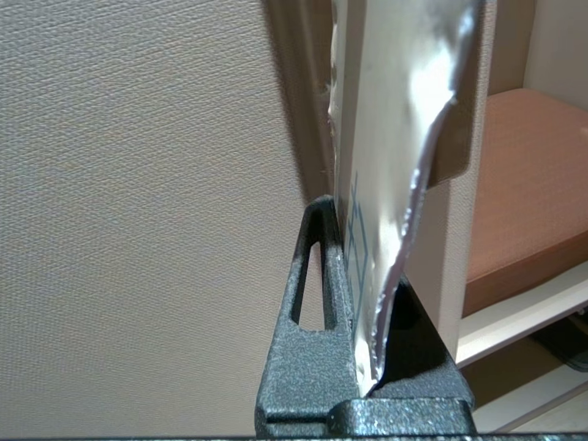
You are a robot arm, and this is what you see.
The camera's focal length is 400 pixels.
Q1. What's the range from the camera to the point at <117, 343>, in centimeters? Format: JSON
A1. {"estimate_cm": 19.4}

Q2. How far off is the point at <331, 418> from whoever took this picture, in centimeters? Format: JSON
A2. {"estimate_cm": 6.9}

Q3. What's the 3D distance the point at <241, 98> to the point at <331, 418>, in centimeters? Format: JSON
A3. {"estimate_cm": 11.9}

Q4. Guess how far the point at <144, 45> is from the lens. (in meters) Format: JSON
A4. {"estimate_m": 0.133}

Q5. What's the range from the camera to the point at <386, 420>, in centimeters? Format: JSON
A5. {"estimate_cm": 6.5}

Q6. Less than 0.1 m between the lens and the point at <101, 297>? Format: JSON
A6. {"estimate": false}

